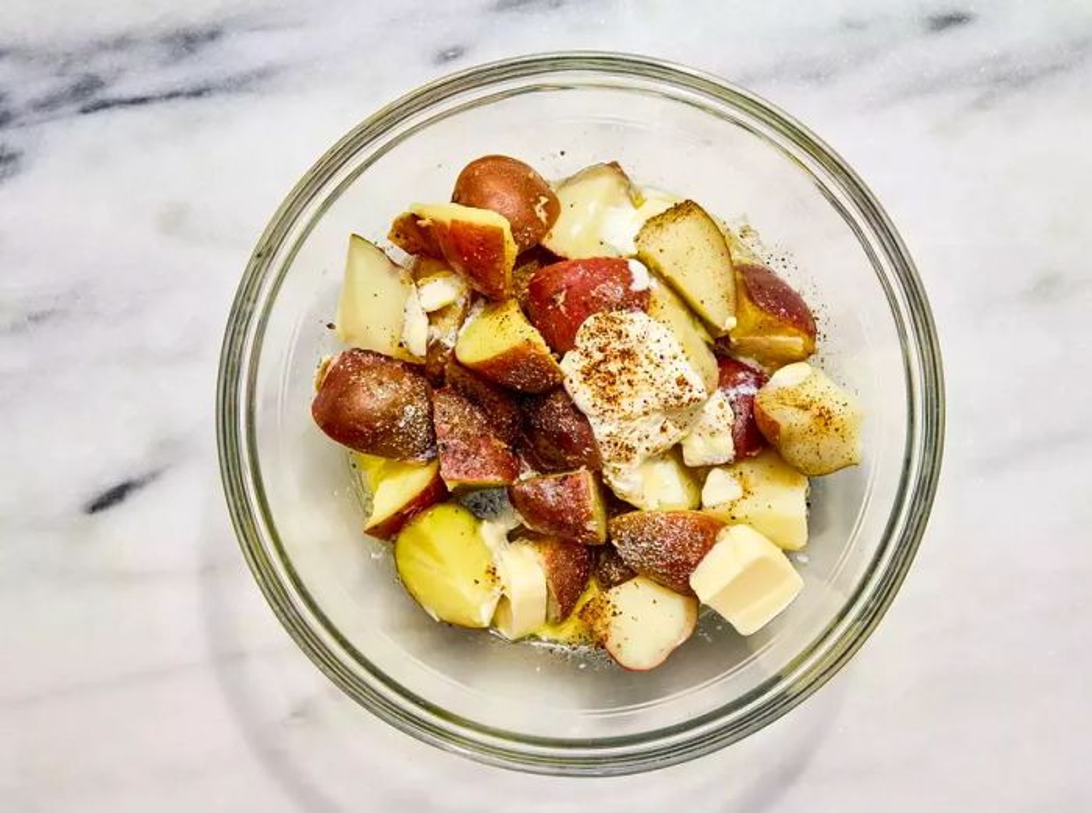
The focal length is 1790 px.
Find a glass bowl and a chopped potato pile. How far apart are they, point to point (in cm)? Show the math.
Glass bowl: at (529, 678), depth ≈ 59.8 cm
Chopped potato pile: at (584, 412), depth ≈ 55.7 cm
Difference in the image plane ≈ 9.1 cm
Depth difference = 59.8 − 55.7 = 4.1 cm
Total distance = √(difference in the image plane² + depth difference²) = √(9.1² + 4.1²) = 10.0 cm
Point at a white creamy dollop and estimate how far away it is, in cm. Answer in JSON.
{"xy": [632, 384], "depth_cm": 54.9}
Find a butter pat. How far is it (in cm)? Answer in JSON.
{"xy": [746, 579], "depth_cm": 55.2}
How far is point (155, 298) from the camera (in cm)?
63.2
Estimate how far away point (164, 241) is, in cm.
63.3
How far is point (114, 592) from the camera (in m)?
0.627
